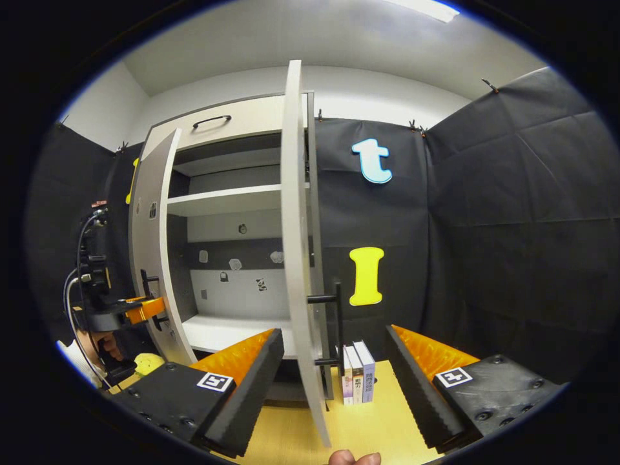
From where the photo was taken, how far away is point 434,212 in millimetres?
913

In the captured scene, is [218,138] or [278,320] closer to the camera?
[218,138]

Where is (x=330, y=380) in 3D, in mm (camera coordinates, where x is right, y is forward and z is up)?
(43, 432, -460)

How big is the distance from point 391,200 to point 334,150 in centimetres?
39.5

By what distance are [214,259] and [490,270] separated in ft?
3.493

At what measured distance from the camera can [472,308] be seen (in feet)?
1.997

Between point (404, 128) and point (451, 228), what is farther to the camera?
point (404, 128)

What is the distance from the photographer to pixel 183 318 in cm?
60.3

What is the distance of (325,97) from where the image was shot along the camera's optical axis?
1001mm

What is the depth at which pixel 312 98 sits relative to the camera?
457mm

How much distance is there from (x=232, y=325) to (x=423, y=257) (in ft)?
3.066

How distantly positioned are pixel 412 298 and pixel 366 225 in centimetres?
49.1

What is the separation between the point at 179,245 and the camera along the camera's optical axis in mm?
665

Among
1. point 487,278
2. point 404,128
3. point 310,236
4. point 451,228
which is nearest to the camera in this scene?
point 310,236

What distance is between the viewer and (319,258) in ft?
1.414

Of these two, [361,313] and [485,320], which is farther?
[361,313]

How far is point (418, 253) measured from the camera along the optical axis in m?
0.929

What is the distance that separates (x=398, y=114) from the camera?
1.010 meters

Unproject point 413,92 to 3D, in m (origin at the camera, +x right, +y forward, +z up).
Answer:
(0.726, 1.052, 1.201)

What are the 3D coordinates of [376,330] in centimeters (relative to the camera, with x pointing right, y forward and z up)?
(31.9, 88.4, -55.7)

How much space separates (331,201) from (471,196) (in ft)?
2.061

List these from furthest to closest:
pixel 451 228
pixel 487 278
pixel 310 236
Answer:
1. pixel 451 228
2. pixel 487 278
3. pixel 310 236

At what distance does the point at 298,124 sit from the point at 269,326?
0.669 metres
